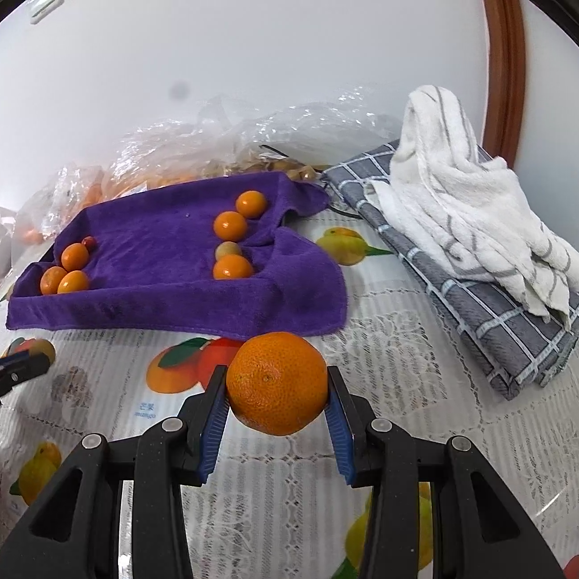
Of two statements, 'the grey checked cloth at (492, 332) is left of the centre' and 'the grey checked cloth at (492, 332) is right of the centre', which is true, the first or the second?

the second

If this photo were flipped top to bottom, which half would the part of the purple towel at (148, 270) appear in, right or left?

left

The white towel at (465, 212) would fall on which page of a book spread, right or left, if the image is printed as-is?

right

